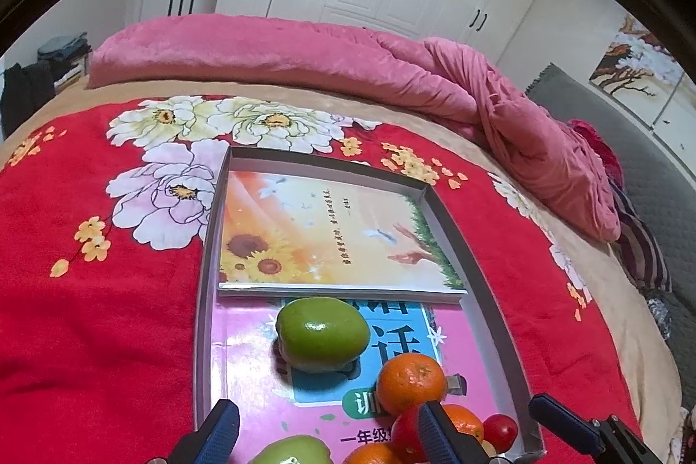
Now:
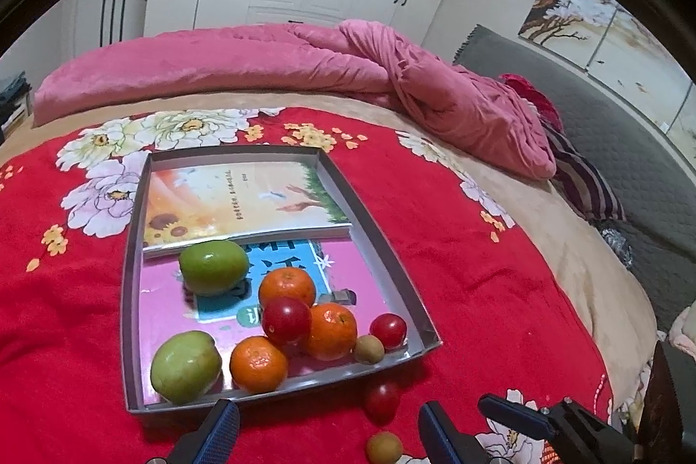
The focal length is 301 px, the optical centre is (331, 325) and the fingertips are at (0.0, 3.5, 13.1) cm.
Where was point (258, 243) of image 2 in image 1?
[366, 300]
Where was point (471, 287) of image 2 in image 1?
[557, 373]
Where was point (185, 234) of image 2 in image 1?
[278, 273]
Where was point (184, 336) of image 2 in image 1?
[294, 445]
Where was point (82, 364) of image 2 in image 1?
[119, 430]
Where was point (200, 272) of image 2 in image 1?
[307, 345]
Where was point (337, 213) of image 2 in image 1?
[451, 274]
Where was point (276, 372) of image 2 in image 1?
out of view
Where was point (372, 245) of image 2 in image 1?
[484, 321]
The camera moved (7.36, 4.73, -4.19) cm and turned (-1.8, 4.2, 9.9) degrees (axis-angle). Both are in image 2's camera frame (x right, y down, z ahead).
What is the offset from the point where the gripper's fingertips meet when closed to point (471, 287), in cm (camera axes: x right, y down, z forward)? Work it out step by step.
In image 1: (557, 373)
Lens distortion: too large to triangulate
Depth ≈ 32.7 cm
Right of the camera ≈ 16.6 cm
Down from the camera ≈ -4.5 cm
Offset = (right, down, depth) - fingertips = (16.6, -4.5, 32.7) - (0.0, 3.5, 13.1) = (16.6, -8.0, 19.6) cm
Between the fingers? no
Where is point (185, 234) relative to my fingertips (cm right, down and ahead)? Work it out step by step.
In image 1: (278, 273)
Lens distortion: too large to triangulate
Depth ≈ 23.7 cm
Right of the camera ≈ -13.0 cm
Down from the camera ≈ -8.1 cm
Offset = (right, down, depth) - fingertips = (-13.0, -8.1, 23.7) - (0.0, 3.5, 13.1) = (-13.0, -11.6, 10.6) cm
Between the fingers? no
